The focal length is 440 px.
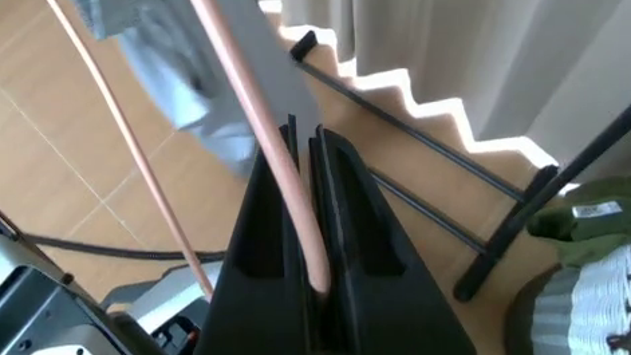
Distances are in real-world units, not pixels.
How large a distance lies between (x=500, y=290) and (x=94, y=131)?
1192mm

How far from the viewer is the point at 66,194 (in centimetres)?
121.9

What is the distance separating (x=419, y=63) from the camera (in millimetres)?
1074

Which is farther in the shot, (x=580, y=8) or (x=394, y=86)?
(x=394, y=86)

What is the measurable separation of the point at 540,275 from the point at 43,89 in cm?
153.7

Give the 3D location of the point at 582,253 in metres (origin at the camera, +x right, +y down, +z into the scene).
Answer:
(0.355, 0.101, 0.617)

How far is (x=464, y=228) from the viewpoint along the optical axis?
1080 millimetres

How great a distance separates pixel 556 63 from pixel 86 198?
1213mm

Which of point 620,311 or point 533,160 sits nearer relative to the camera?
point 620,311

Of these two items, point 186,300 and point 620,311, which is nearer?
point 620,311

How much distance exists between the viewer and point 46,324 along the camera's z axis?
34.8 centimetres

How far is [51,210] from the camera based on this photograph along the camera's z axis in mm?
1208

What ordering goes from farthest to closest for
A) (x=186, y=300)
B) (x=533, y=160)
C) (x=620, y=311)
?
(x=533, y=160) > (x=186, y=300) > (x=620, y=311)

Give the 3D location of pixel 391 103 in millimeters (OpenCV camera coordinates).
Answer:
(204, -202, 1199)

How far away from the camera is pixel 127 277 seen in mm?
1116

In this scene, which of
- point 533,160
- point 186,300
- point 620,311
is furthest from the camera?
point 533,160

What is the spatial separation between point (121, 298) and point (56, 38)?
1076 millimetres

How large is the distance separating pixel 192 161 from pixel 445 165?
676 millimetres

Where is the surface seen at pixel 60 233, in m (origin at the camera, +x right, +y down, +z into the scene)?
(-0.731, 0.163, 1.180)

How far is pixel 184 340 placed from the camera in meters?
0.796

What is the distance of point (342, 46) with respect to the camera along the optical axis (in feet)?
3.956

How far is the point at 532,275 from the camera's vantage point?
1016 millimetres

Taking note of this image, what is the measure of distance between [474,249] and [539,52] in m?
0.456
